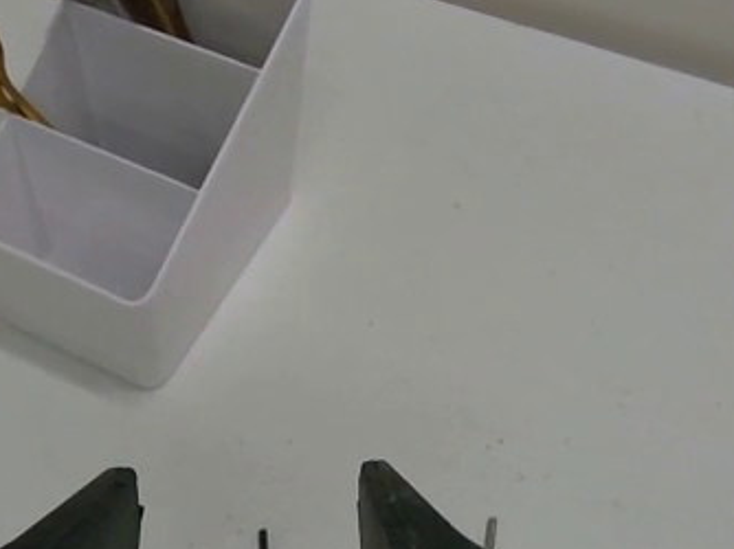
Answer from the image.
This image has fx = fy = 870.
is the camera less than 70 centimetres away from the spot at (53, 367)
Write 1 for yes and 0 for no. 1
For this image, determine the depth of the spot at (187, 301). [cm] Close to 36.8 centimetres.
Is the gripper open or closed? The gripper is open.
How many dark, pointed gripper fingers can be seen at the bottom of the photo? Two fingers
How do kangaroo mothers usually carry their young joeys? They carry them in a pouch on their belly.
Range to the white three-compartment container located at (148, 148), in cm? It's 41.2 centimetres away.
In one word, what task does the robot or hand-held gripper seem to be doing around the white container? Organizing
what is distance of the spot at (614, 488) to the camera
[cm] 38.6 centimetres.
